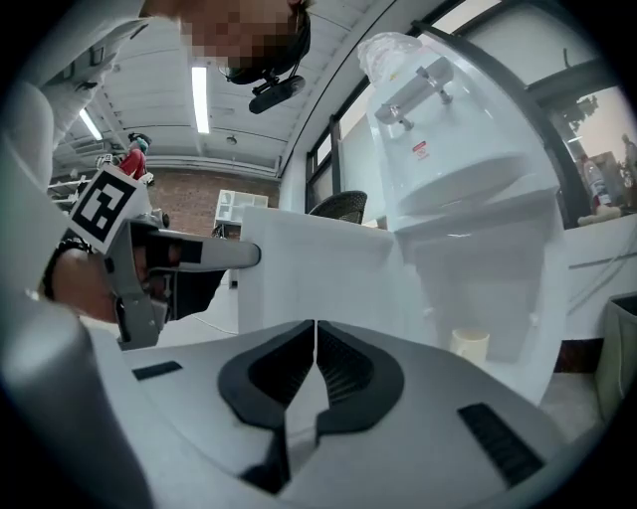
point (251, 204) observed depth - 9.5 feet
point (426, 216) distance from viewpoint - 0.7 feet
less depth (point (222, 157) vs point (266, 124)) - point (266, 124)
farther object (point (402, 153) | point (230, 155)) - point (230, 155)
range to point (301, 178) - 8.2 feet
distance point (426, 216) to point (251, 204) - 10.5 feet
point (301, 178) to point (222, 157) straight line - 6.9 feet
